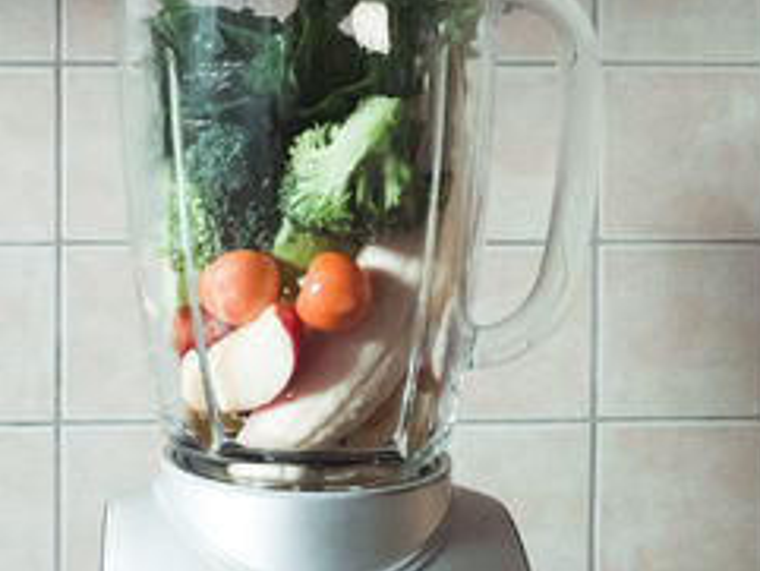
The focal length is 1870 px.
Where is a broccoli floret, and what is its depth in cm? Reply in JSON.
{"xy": [354, 171], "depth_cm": 75.9}
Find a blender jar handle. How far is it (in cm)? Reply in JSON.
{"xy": [569, 175], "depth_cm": 85.0}
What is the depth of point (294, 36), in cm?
77.8
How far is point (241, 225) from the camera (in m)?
0.779
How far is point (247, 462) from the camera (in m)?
0.796
